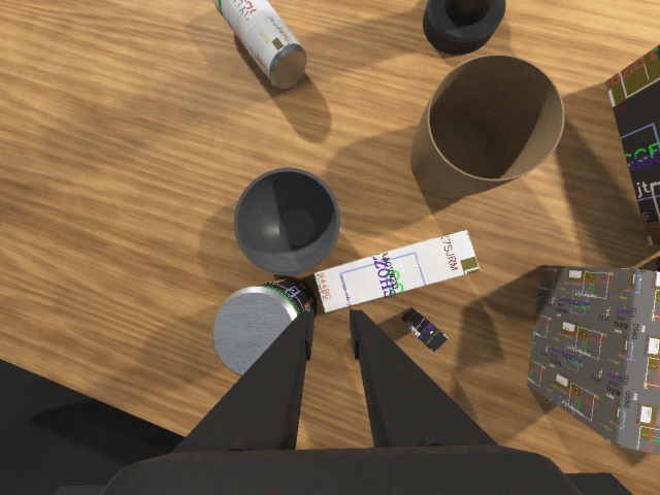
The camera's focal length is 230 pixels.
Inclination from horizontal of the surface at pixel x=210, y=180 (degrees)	0
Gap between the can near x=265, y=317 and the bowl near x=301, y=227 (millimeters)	5
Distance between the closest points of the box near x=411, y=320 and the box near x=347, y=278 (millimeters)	33
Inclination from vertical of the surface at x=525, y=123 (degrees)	3
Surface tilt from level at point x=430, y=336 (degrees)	0
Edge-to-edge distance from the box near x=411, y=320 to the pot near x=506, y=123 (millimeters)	132
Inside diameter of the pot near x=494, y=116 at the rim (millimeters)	110
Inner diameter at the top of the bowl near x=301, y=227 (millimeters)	106
